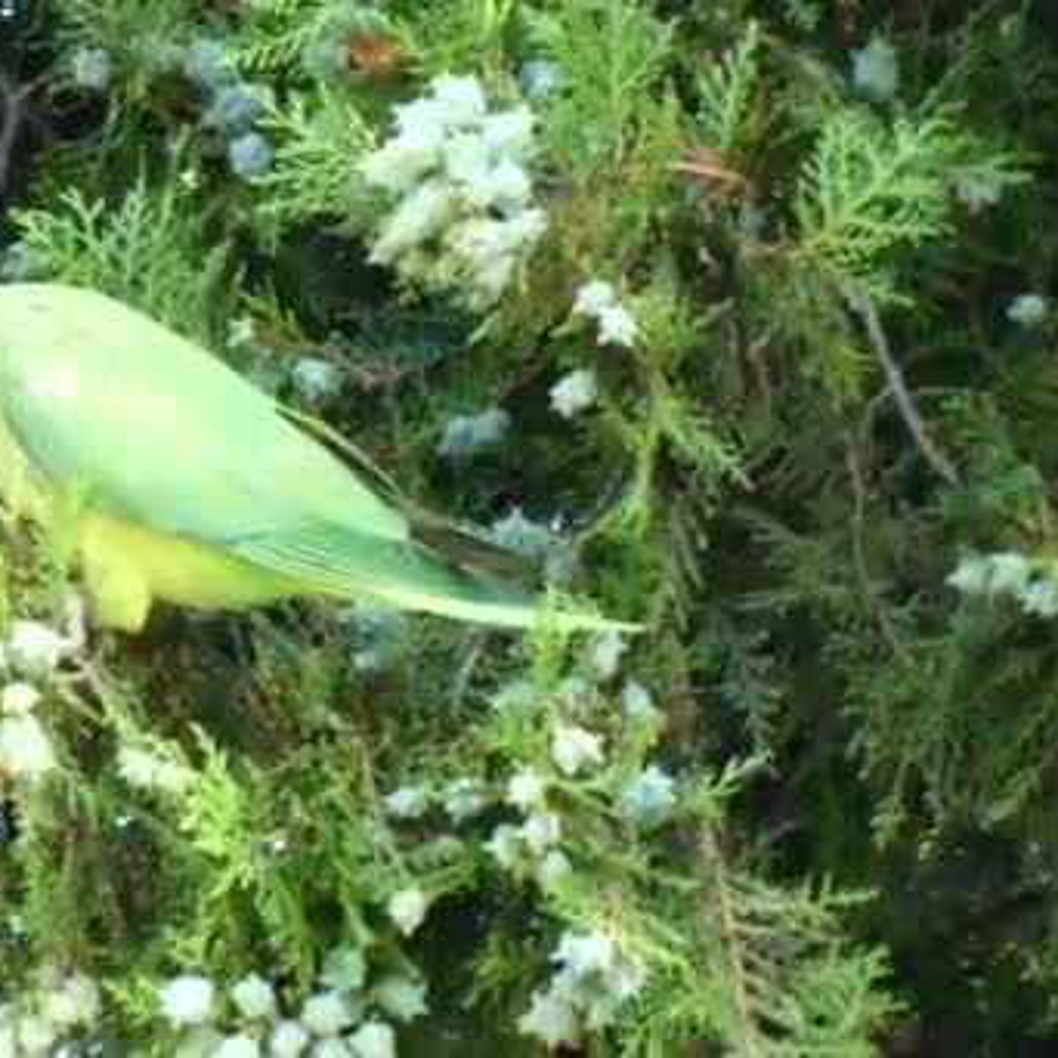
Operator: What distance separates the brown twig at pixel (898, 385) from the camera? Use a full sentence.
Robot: The picture puts the brown twig at pixel (898, 385) at a depth of 164 centimeters.
